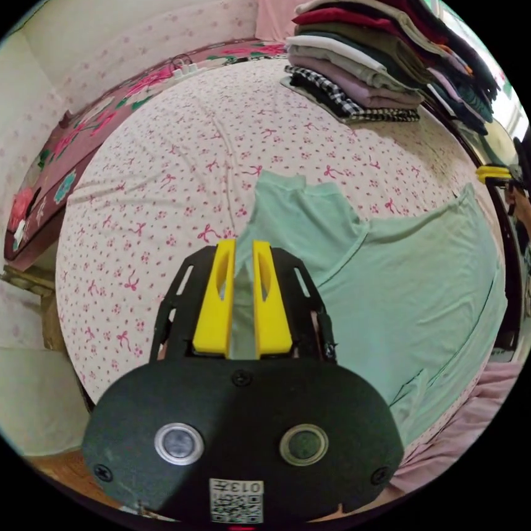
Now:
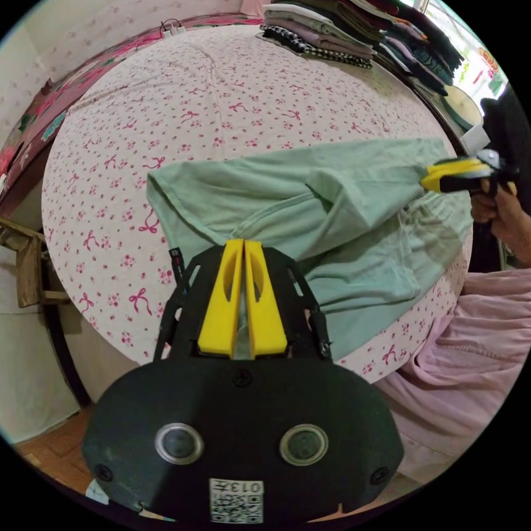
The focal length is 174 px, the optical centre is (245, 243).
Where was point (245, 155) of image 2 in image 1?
hidden
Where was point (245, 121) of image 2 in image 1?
hidden
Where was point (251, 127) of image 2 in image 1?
hidden
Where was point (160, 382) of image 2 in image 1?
on the gripper
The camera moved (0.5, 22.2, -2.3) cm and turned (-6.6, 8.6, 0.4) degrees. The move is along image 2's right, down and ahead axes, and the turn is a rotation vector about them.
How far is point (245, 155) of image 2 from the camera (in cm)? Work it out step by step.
Match in image 1: hidden, so can't triangulate
Estimated depth ≈ 18.9 cm
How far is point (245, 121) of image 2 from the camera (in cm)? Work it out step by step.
Match in image 1: hidden, so can't triangulate
Estimated depth ≈ 20.3 cm
